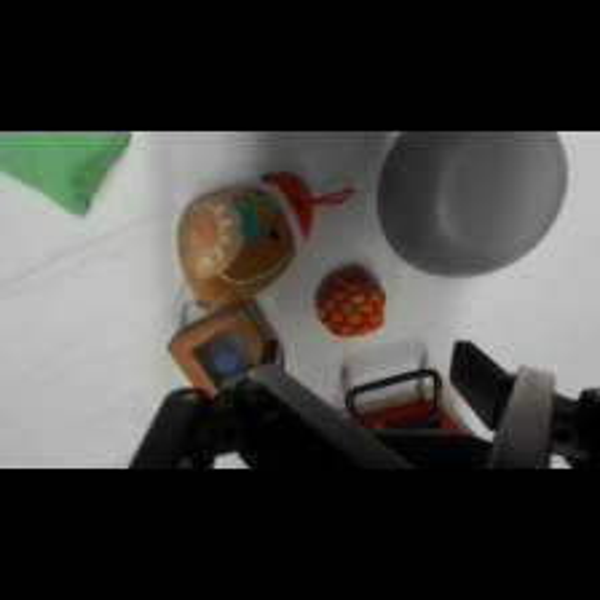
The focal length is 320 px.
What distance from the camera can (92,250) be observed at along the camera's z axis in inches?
12.63

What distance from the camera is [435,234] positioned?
0.291 m

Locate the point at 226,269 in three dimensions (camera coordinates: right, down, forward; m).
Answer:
(-0.059, -0.027, 0.254)

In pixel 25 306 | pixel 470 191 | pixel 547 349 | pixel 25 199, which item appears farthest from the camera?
pixel 547 349

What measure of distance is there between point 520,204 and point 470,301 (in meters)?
0.120

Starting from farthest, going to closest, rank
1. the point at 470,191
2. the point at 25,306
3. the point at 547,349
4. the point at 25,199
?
1. the point at 547,349
2. the point at 25,306
3. the point at 25,199
4. the point at 470,191

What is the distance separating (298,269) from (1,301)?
0.303m

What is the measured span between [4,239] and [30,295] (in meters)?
0.058

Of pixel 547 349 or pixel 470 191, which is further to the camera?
pixel 547 349

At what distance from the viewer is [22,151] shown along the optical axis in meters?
0.270

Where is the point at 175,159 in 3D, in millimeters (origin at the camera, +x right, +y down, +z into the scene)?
(-118, -136, 304)

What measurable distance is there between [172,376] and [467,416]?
0.364 meters

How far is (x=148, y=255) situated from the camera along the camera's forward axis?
1.070ft

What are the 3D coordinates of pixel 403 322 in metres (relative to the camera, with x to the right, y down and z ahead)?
(0.116, 0.021, 0.367)

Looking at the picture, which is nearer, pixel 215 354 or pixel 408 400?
pixel 215 354

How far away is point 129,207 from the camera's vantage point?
31.2cm

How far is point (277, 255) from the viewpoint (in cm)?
26.7

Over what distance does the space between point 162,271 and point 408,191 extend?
25.2 centimetres

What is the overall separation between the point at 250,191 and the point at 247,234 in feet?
0.133

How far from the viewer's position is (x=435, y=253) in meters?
0.301

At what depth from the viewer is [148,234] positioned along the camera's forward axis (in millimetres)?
320

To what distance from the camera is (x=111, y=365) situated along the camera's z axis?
1.168 ft

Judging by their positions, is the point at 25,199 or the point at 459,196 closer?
the point at 459,196
